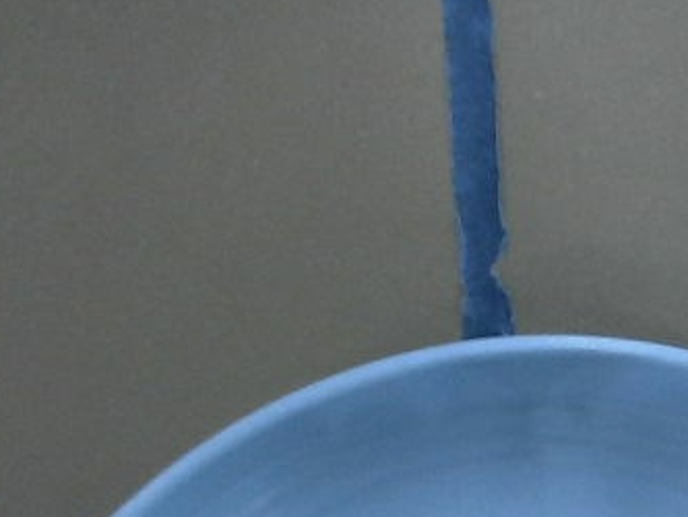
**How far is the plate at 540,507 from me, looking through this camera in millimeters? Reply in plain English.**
From the viewpoint of this photo, the plate at 540,507 is 173 mm away.

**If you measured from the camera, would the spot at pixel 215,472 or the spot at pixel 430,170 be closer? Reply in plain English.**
Between the spot at pixel 215,472 and the spot at pixel 430,170, the one more in the foreground is the spot at pixel 215,472.

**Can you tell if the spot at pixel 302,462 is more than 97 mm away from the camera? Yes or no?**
Yes.

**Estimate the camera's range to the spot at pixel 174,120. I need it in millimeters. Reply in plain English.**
Along the camera's viewing axis, the spot at pixel 174,120 is 191 mm out.

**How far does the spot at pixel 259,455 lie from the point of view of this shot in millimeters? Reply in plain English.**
Measured from the camera, the spot at pixel 259,455 is 164 mm away.

